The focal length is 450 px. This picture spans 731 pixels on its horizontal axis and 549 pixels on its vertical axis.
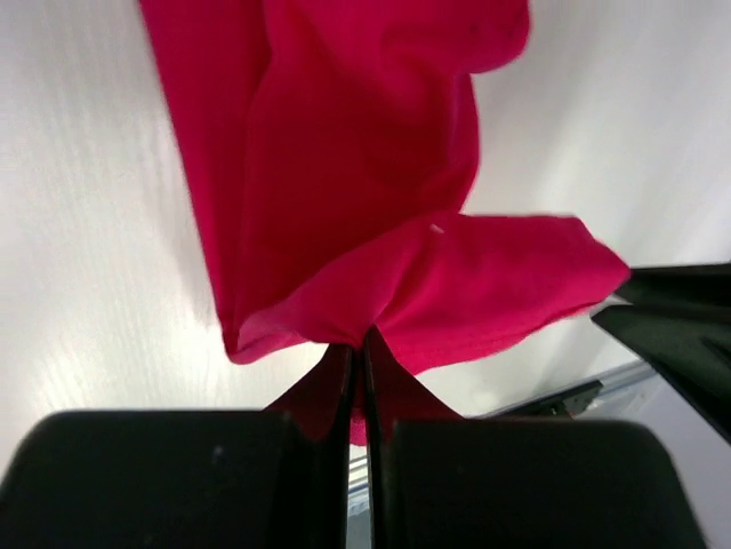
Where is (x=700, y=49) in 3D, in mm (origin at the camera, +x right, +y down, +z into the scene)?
(210, -143, 280)

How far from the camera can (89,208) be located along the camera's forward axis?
0.623ft

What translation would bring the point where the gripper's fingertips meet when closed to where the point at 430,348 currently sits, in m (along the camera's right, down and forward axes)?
(0.026, 0.007, 0.010)

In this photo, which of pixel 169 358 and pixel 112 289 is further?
pixel 169 358

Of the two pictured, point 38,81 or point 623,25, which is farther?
point 623,25

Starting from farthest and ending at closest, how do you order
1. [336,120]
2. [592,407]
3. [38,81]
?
[592,407] → [336,120] → [38,81]

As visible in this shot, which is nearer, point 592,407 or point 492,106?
point 492,106

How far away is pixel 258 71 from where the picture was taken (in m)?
0.180

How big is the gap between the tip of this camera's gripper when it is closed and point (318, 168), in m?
0.100

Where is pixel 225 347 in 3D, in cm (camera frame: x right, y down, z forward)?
(-8.6, 4.3, 27.3)

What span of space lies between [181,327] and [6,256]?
8.9cm

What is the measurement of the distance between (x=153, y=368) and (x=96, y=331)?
45 millimetres

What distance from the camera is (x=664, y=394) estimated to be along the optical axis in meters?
0.768

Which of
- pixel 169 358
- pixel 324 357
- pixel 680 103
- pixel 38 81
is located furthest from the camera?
pixel 680 103

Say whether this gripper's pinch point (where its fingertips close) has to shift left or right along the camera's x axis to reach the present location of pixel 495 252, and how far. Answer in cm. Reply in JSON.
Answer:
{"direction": "right", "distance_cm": 4.7}

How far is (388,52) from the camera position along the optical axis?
0.193 meters

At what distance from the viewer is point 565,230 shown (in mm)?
167

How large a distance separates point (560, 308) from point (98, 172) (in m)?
0.189

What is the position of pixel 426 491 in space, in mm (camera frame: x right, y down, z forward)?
(4, 15, 32)

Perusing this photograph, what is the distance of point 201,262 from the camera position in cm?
23.1

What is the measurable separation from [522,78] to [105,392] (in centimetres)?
29.5

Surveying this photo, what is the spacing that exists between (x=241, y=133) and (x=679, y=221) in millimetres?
412

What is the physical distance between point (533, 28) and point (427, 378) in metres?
0.290

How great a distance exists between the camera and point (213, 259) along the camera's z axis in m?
0.228

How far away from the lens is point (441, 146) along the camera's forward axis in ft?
0.768

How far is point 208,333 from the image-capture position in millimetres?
264

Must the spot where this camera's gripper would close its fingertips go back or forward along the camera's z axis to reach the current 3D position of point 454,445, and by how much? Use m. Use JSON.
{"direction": "back", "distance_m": 0.116}
